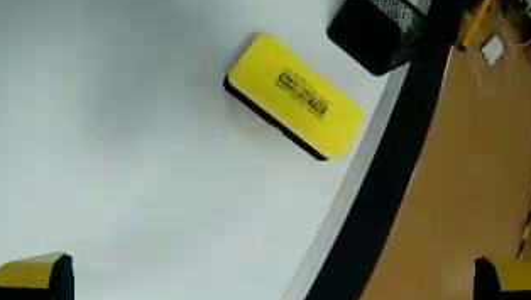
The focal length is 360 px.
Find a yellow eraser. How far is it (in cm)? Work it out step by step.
Pixel: (278, 87)
Endpoints: (241, 56), (352, 144)
Size in pixels = sqrt((352 - 241)**2 + (144 - 56)**2) = 142 px
True size ~ 11.2 cm
Distance = focal length * true size / size in pixels = 360 * 11.2 / 142 = 28.4 cm
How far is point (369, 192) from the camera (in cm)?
30.9
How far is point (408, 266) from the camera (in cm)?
120.5
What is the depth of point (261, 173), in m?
0.273
